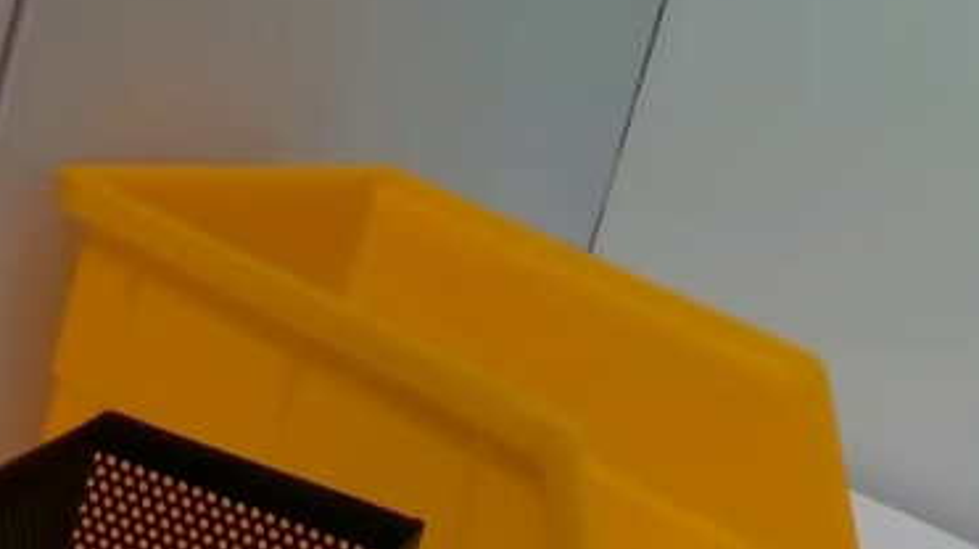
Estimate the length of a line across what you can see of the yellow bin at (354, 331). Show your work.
Real size ≈ 22.9 cm
Edges: (51, 417), (835, 428)
Apparent size = √((835 - 51)² + (428 - 417)²) = 784 px
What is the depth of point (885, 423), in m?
0.787
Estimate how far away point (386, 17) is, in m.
0.596
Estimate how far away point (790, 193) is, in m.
0.802
